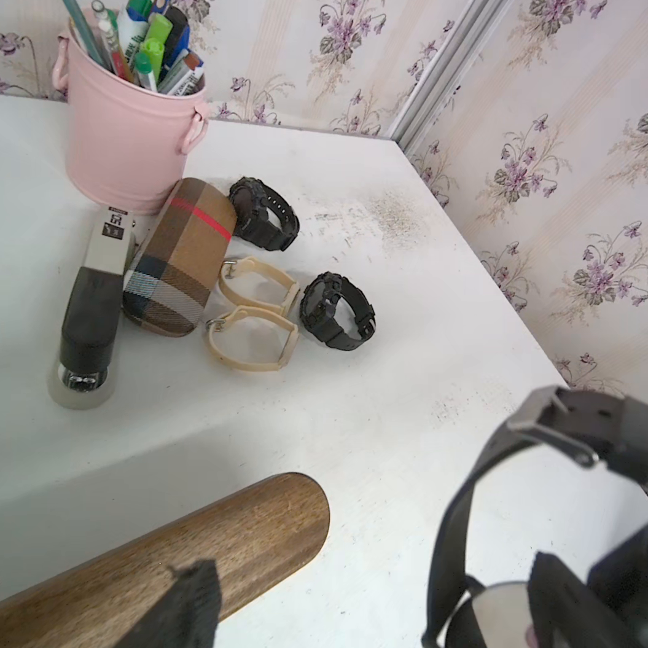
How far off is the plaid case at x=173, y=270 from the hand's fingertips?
30.0 centimetres
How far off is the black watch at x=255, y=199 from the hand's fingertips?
37.3 centimetres
